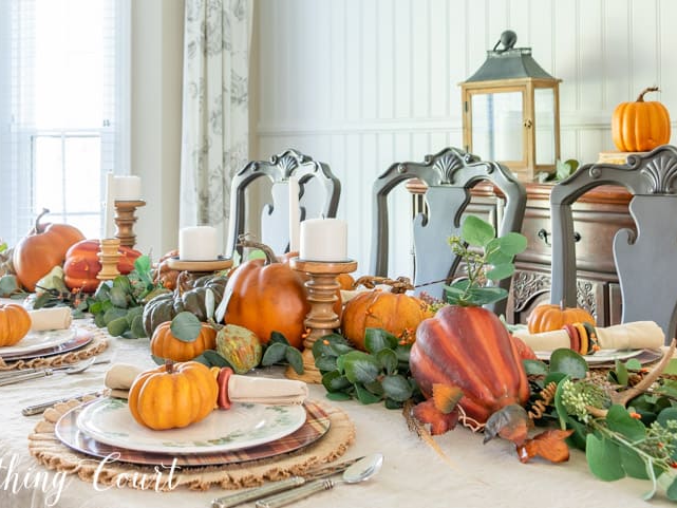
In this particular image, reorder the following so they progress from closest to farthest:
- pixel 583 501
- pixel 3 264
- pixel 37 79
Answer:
pixel 583 501 → pixel 3 264 → pixel 37 79

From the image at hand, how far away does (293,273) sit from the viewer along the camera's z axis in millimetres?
1224

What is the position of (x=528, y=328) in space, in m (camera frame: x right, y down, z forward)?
(0.29, 0.11, 1.27)

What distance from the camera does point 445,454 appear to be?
0.82 m

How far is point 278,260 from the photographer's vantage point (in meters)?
1.40

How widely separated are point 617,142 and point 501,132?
43cm

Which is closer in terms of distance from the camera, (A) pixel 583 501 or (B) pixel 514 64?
(A) pixel 583 501

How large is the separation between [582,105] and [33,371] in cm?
235

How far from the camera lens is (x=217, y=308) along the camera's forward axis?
121 cm

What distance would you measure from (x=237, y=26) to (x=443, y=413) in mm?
3517

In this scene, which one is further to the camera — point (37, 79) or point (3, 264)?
point (37, 79)

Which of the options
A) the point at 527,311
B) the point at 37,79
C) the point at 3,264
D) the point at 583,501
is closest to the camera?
the point at 583,501

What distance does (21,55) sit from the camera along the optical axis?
3.61m

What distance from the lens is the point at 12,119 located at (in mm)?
3651

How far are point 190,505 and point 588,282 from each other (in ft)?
6.50

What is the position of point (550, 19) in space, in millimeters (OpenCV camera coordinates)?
(785, -867, 3110)

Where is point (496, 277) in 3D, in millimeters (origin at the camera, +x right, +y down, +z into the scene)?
(166, 24, 882)

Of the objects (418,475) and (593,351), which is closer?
(418,475)

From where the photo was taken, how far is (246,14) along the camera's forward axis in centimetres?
411

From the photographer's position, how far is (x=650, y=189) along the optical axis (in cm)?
160

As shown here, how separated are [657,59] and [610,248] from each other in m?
0.82

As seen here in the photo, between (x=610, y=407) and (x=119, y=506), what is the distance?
44 cm

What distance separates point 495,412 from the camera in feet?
2.69
